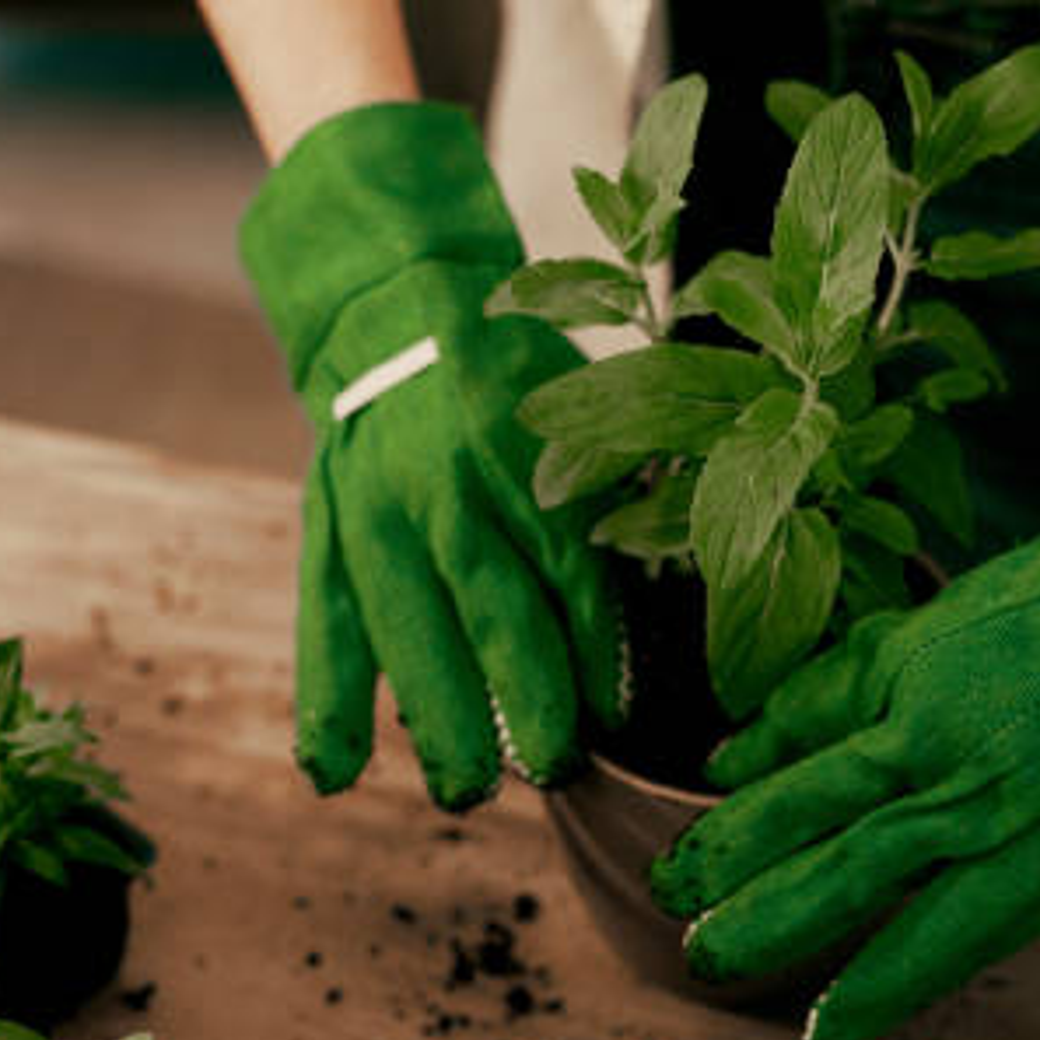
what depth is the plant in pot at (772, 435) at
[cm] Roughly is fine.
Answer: Roughly 75 cm from the viewpoint.
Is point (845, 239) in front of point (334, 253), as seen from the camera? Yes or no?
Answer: yes
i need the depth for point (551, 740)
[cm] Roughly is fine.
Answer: It's 82 cm away.
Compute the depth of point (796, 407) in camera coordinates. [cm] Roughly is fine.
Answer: It's 75 cm away.
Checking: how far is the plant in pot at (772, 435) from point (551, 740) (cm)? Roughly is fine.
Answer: Just about 12 cm.
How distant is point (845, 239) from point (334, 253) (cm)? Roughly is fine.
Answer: About 21 cm.
